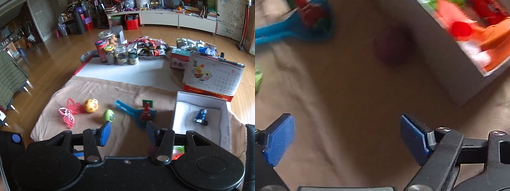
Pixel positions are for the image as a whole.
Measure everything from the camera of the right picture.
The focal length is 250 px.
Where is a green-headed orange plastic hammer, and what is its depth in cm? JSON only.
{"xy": [446, 6], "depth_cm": 29.5}
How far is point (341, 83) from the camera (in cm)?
36.7
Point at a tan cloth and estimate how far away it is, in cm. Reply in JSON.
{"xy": [341, 97], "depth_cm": 35.7}
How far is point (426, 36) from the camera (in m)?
0.305
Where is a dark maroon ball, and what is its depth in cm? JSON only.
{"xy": [393, 47], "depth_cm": 33.2}
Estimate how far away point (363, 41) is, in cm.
39.4
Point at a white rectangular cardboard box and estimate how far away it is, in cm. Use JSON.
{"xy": [465, 83], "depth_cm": 27.1}
